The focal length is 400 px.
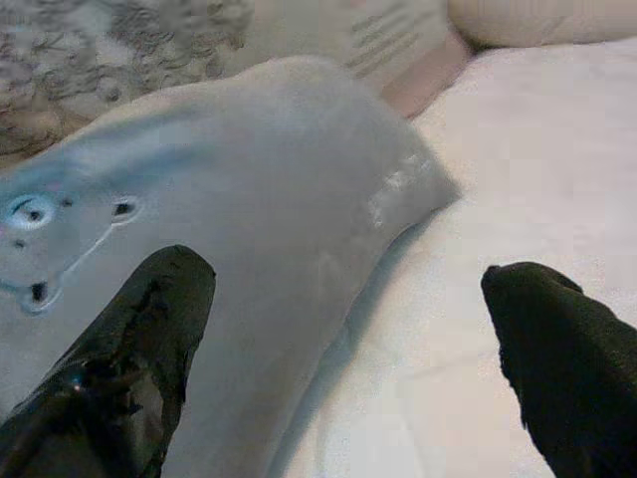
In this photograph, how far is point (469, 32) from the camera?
91.3 centimetres

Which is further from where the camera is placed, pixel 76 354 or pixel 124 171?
pixel 124 171

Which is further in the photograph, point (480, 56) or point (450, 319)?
point (480, 56)

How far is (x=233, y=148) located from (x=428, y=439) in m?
0.21

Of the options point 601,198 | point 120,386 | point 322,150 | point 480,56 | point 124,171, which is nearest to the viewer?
point 120,386

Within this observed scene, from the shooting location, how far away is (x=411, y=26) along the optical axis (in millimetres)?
711

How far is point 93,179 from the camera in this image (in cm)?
20.9

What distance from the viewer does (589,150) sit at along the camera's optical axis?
46.5cm

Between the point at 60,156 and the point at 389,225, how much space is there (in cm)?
23.9

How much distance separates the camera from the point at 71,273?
0.20m

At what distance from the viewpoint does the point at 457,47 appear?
0.85 m

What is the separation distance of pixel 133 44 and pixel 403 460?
1.242ft

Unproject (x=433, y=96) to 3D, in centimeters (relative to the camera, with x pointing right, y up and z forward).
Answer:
(20.6, 25.0, 72.1)

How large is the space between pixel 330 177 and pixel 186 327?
21.9cm

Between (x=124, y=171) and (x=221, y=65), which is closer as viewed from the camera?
(x=124, y=171)

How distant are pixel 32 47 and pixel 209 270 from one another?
29.7 cm

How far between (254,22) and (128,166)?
0.986 feet

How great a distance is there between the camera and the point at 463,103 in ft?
2.19

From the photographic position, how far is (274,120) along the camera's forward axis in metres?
0.28

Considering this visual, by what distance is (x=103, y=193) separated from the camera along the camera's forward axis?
0.689 ft

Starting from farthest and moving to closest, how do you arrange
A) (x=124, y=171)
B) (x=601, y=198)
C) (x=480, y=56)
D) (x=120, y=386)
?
(x=480, y=56)
(x=601, y=198)
(x=124, y=171)
(x=120, y=386)

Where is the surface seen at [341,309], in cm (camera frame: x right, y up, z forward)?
(1.8, -5.4, 29.9)

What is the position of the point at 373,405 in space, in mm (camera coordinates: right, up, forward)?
(37, -111, 265)
